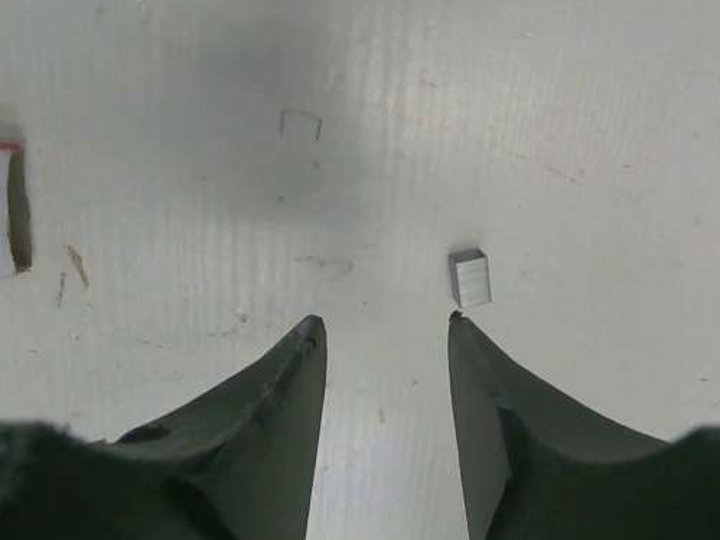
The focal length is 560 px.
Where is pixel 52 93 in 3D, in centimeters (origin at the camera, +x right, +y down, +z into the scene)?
(-9.1, -5.2, 16.9)

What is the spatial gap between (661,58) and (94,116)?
19.1cm

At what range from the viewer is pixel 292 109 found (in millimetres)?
181

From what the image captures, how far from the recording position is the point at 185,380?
21.5cm

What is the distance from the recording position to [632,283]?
0.751ft

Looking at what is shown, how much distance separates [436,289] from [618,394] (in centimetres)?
11.0

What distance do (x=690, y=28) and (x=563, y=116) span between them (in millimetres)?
54

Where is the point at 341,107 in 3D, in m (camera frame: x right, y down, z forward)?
(-0.006, -0.053, 0.183)

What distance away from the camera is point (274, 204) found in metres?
0.19

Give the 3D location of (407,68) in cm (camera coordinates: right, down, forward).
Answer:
(1.6, -6.5, 18.0)

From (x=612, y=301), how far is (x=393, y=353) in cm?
9.5

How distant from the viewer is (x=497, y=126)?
193 millimetres

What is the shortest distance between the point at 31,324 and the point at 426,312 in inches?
5.51

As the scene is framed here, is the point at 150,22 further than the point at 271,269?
No

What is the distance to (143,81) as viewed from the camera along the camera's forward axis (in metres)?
0.17

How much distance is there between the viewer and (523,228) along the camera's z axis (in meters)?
0.21

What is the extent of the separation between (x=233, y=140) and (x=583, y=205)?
0.13 metres

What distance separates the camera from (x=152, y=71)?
170mm

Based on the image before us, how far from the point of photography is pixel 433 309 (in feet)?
0.72

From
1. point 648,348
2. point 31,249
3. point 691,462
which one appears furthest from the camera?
point 648,348

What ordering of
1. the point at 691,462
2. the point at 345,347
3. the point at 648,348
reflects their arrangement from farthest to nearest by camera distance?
the point at 648,348
the point at 345,347
the point at 691,462

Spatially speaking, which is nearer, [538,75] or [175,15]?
[175,15]
